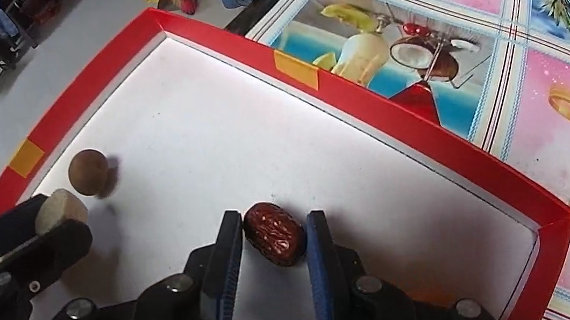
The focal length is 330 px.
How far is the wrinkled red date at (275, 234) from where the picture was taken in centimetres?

11.8

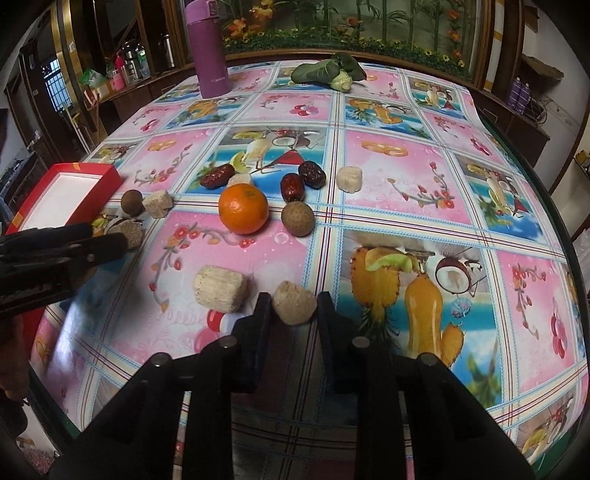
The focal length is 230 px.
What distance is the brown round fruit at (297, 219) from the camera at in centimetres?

14.3

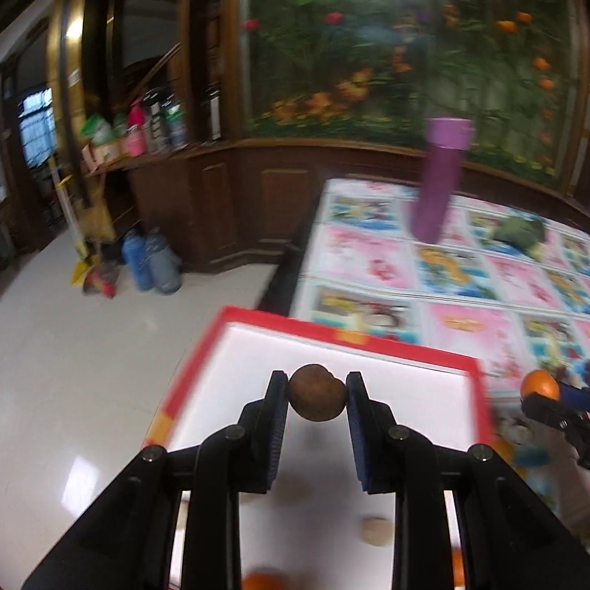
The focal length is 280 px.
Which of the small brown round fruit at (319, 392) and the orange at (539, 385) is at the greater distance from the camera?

orange

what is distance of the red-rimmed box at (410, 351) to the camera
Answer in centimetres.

25.1

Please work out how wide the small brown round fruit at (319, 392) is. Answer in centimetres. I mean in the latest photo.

2.7

